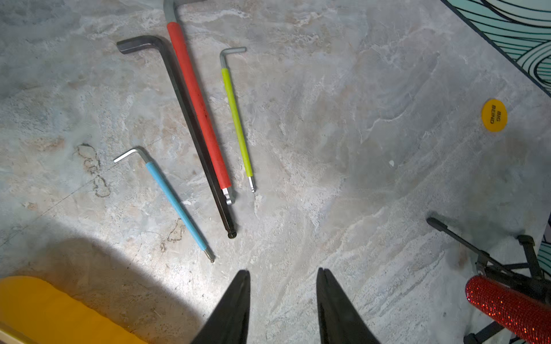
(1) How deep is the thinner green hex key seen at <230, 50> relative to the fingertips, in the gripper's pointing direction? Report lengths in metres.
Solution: 0.199 m
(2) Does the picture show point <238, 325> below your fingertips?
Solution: yes
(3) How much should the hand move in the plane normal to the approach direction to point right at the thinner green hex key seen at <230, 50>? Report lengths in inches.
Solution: left 2.3 in and up 4.1 in
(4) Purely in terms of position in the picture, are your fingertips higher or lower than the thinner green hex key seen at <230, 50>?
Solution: lower
